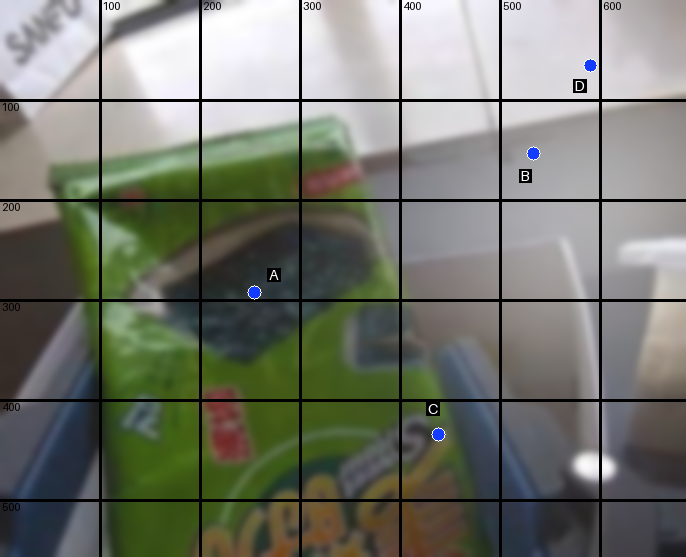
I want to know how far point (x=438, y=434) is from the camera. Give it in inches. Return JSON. {"value_in": 4.1}
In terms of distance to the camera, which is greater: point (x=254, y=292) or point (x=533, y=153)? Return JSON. {"value": "point (x=533, y=153)"}
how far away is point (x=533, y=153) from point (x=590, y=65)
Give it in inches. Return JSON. {"value_in": 3.3}
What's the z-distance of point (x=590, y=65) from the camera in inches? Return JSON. {"value_in": 13.9}
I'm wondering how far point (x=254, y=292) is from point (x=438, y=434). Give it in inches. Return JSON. {"value_in": 1.8}
